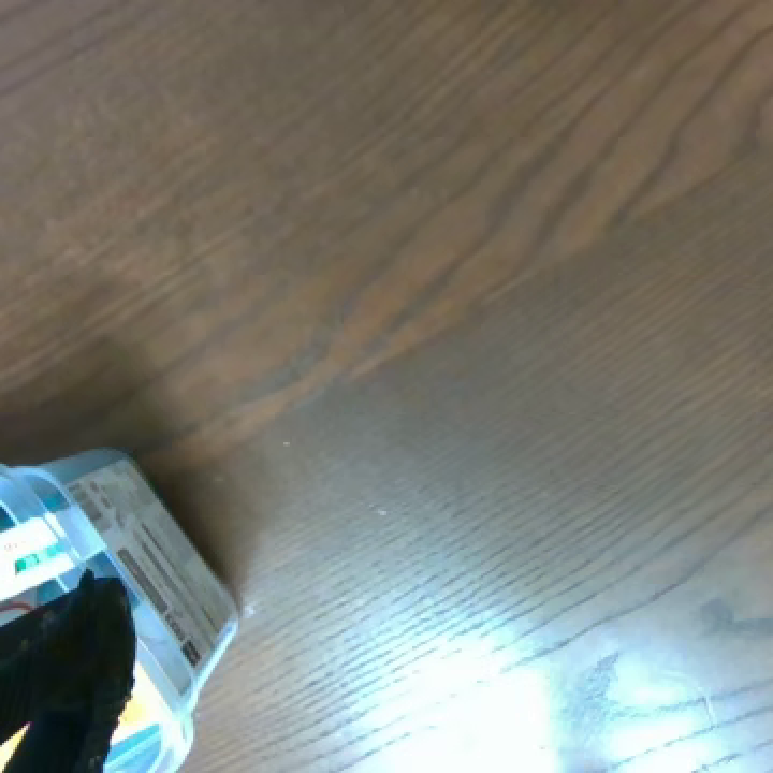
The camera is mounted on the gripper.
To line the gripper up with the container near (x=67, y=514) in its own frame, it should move 15.3 cm left and 8.1 cm down.
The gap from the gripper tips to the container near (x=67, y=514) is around 22.4 cm.
